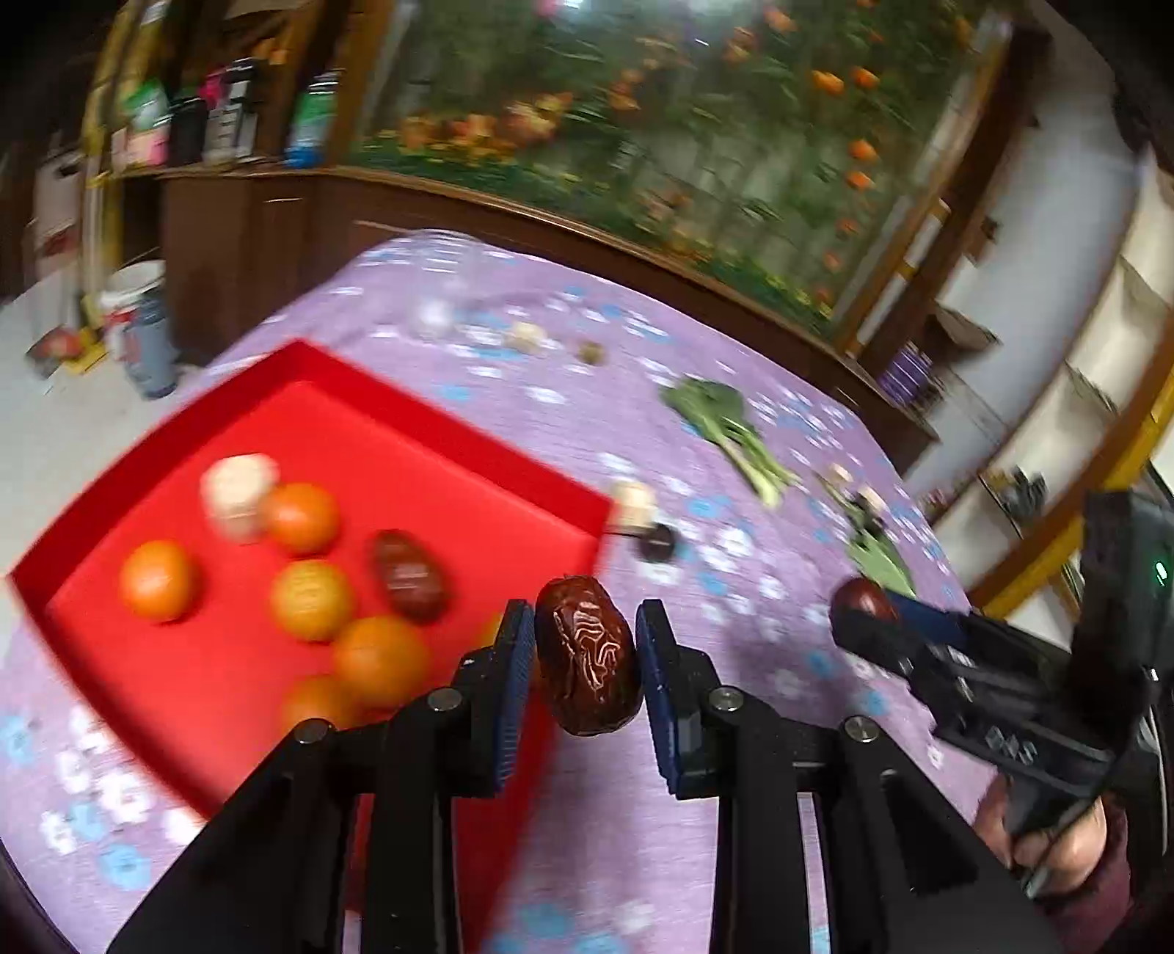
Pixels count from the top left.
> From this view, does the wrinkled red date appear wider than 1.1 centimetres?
Yes
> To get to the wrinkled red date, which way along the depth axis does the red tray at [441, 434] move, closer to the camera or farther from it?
Closer
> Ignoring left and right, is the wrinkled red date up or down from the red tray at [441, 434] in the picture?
Down
